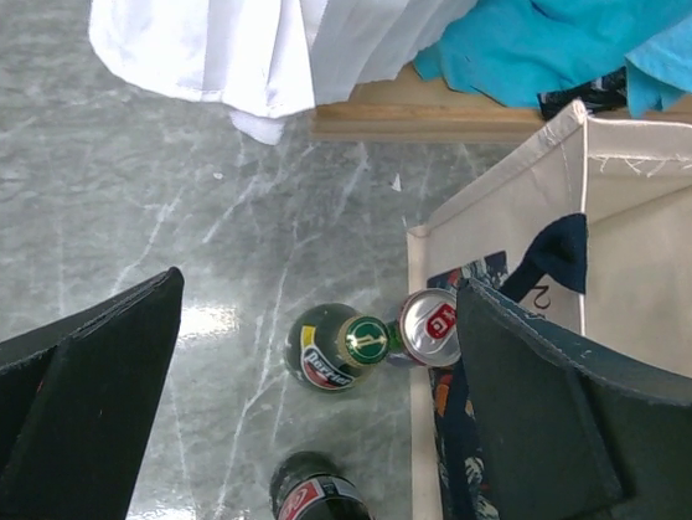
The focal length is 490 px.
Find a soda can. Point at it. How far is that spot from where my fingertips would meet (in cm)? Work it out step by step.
Where the fingertips would meet: at (317, 286), depth ≈ 14.9 cm
Soda can: at (425, 340), depth ≈ 32.0 cm
Forward = object depth − fingertip depth = 32.0 − 14.9 = 17.1 cm
Right of the fingertips ≈ 6.5 cm
Down from the fingertips ≈ 5.6 cm
Distance = √(forward² + right² + down²) = √(17.1² + 6.5² + 5.6²) = 19.1 cm
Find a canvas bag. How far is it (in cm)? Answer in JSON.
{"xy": [651, 185], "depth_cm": 30.9}
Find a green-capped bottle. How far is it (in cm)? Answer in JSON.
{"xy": [336, 344], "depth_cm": 27.6}
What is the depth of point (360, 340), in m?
0.257
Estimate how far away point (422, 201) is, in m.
0.496
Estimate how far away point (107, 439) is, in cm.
10.2
